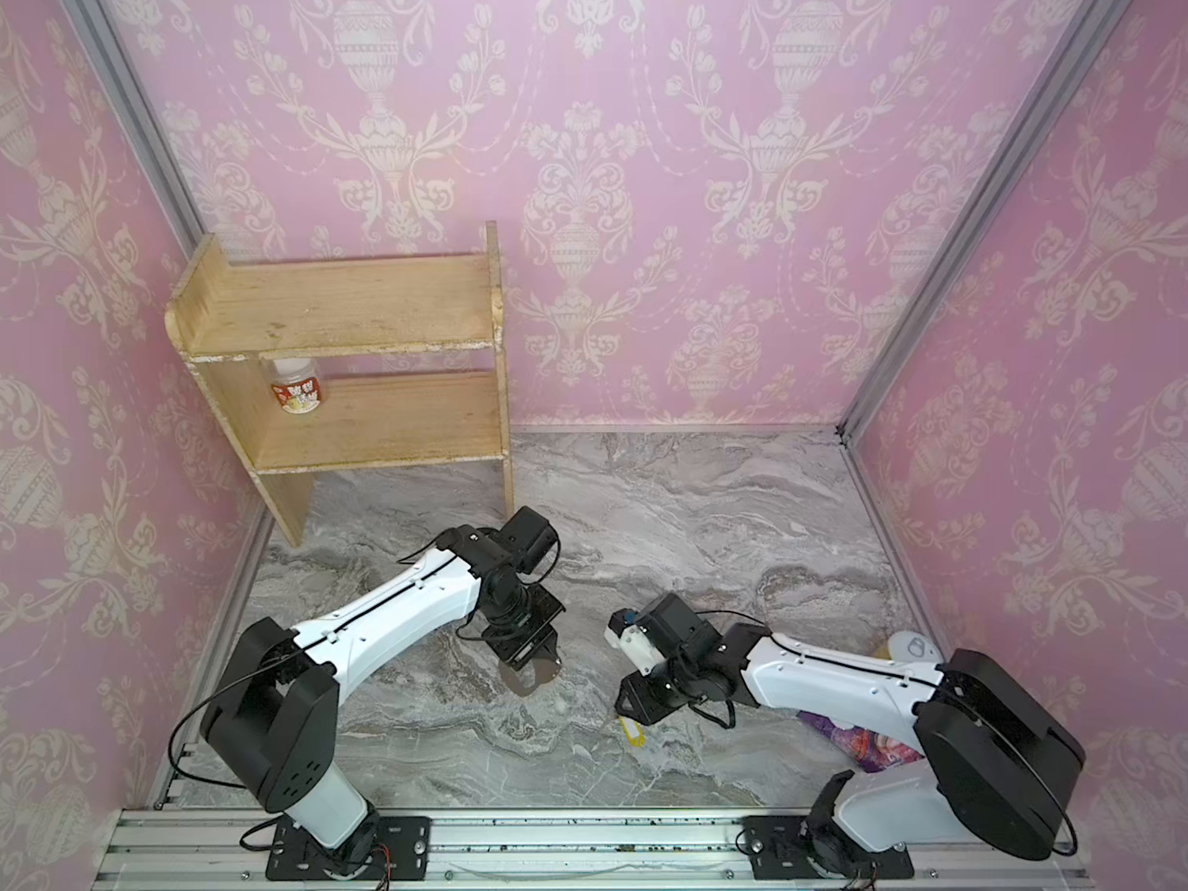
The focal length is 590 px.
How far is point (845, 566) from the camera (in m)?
1.028
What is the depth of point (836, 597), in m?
0.980
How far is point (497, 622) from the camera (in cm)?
70.0
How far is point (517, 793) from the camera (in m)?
0.793
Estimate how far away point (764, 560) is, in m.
1.029
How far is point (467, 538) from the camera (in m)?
0.620
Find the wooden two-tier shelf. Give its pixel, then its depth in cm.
(361, 422), 95.5 cm
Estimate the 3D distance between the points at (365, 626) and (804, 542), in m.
0.846
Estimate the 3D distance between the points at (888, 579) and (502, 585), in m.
0.753
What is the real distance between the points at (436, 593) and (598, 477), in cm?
66.7
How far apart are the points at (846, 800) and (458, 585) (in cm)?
47.8
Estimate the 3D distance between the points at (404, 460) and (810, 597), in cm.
70.4
